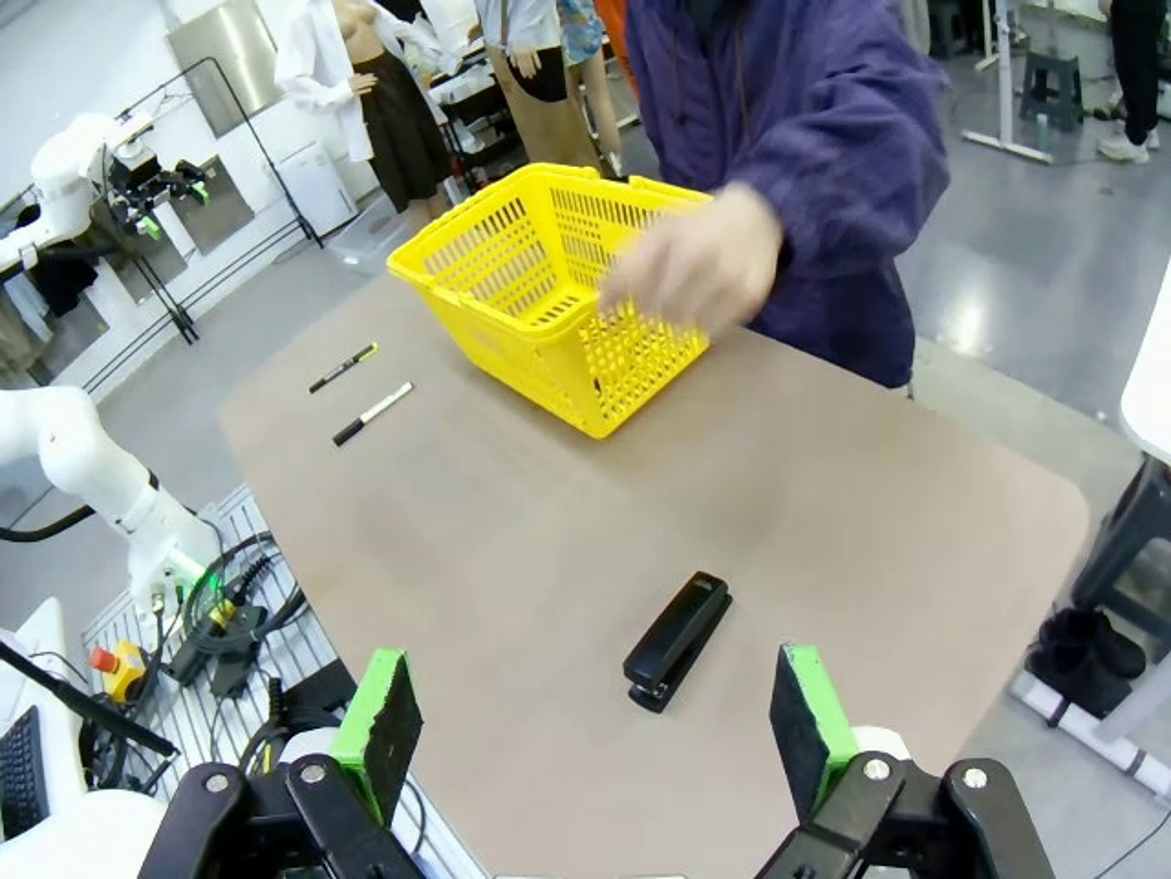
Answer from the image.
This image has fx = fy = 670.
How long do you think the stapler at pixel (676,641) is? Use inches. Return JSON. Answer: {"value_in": 4.7}
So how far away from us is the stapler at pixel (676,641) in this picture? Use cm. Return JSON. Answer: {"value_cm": 50.0}
